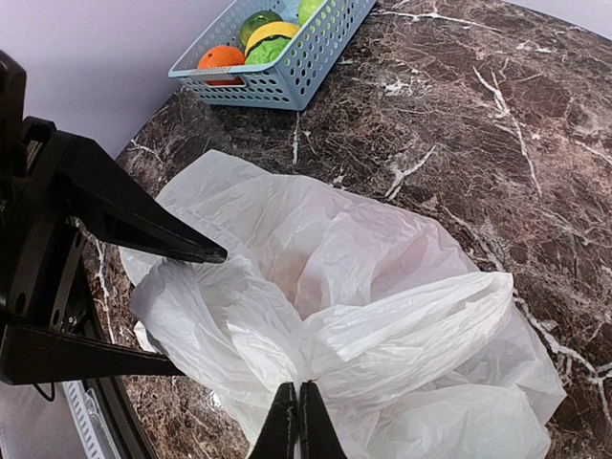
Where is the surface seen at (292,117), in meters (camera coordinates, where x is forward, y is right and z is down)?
(0.374, -0.006, -0.134)

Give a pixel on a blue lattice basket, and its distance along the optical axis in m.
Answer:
(316, 57), 0.349 m

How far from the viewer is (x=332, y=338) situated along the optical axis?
0.342 feet

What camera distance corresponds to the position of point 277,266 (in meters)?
0.168

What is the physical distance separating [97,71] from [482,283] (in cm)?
64.8

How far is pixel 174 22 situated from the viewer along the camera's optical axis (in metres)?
0.514

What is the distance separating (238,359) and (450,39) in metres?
0.410

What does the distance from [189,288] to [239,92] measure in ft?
1.055

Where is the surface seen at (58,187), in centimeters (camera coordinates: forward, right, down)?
(9.7, -8.7, -1.5)

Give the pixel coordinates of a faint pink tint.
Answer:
[306, 259]

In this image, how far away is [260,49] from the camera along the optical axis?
33.3 centimetres

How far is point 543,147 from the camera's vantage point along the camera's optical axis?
22.9cm

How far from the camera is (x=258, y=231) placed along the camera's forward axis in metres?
0.187

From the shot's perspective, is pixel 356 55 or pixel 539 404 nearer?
pixel 539 404

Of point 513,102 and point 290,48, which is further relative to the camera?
point 290,48

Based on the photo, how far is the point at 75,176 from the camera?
0.096 meters

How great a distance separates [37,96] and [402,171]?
603 mm

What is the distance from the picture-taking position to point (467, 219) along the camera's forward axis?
0.783 feet

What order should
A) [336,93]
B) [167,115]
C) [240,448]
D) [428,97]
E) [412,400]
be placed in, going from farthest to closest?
[167,115]
[336,93]
[428,97]
[240,448]
[412,400]
